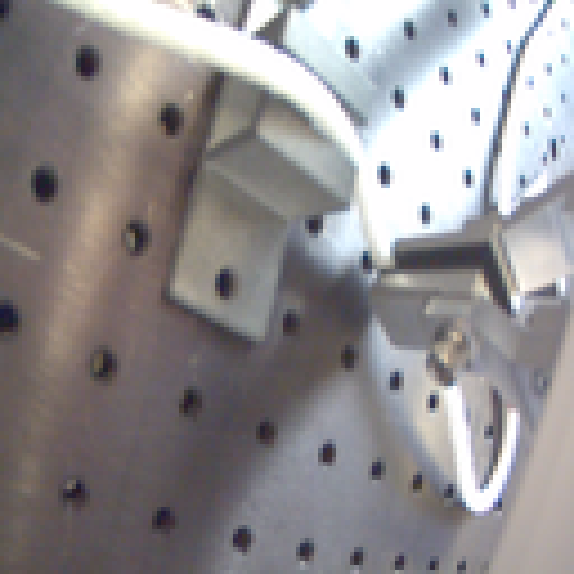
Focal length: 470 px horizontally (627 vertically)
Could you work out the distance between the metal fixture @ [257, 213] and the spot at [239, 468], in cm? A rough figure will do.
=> approx. 5 cm
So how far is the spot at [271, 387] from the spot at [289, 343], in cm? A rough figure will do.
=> approx. 1 cm
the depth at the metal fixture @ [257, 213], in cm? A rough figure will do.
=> approx. 13 cm
